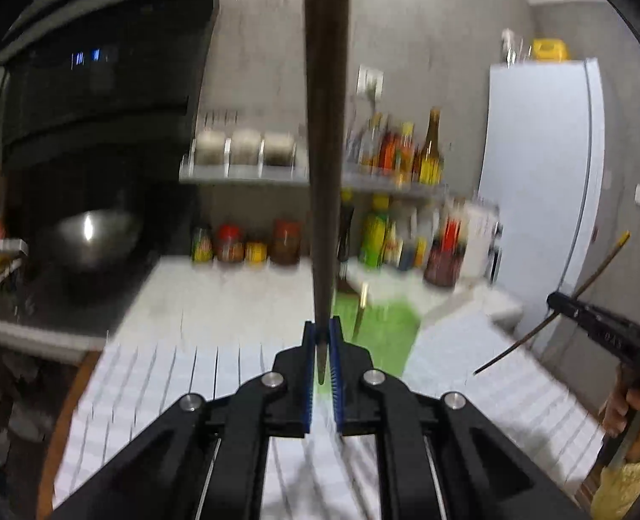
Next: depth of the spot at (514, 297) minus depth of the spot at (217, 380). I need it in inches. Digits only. 16.2
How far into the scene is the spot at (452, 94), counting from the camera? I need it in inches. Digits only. 30.0
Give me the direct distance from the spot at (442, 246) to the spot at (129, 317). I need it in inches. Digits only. 33.6
